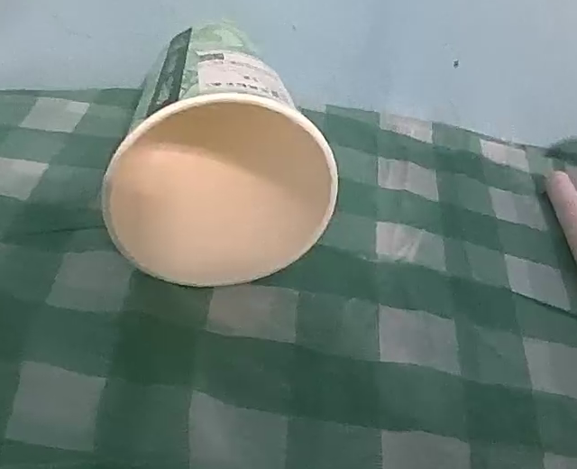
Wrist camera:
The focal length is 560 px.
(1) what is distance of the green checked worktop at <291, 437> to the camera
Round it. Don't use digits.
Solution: eighteen centimetres
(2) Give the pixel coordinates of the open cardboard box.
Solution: can't see any open cardboard box
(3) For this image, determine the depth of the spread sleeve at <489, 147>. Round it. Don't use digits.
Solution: not in view
